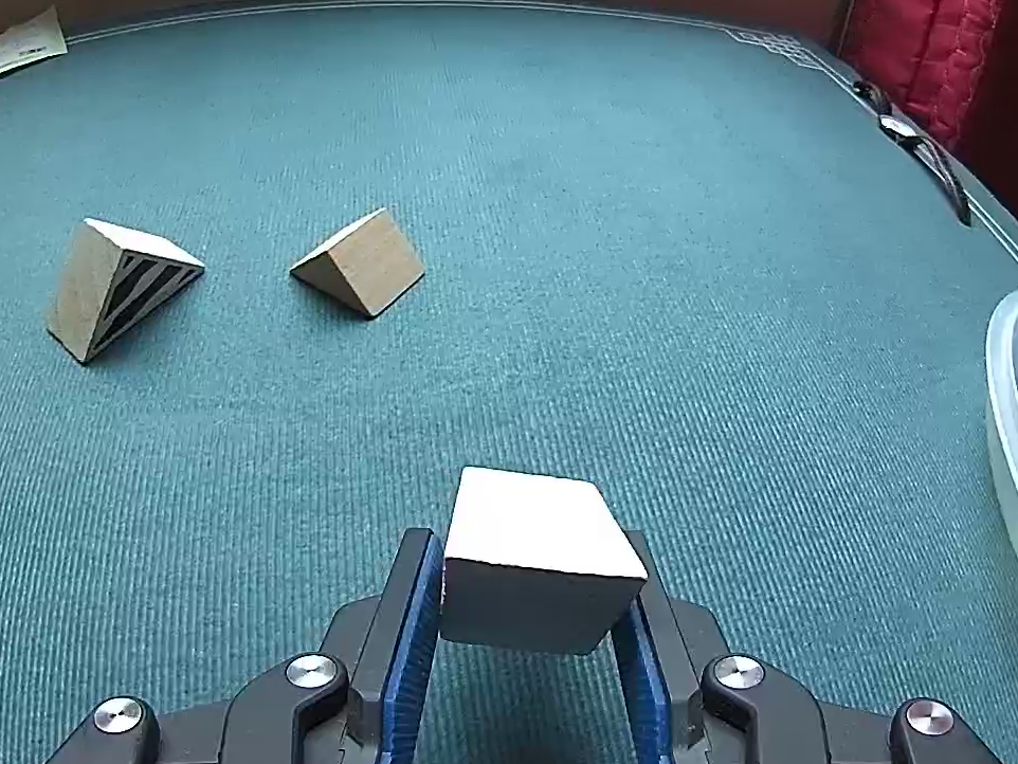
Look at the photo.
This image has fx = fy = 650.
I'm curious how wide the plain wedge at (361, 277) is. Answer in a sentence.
Side to side, the width of the plain wedge at (361, 277) is about 3.4 centimetres.
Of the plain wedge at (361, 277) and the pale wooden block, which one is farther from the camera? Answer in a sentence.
Of the pale wooden block and the plain wedge at (361, 277), the one farther from the camera is the plain wedge.
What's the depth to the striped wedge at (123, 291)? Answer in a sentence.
The distance between the camera and the striped wedge at (123, 291) comes out to 18.2 centimetres.
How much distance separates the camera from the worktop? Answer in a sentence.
The scene depth at the worktop is 25.0 centimetres.
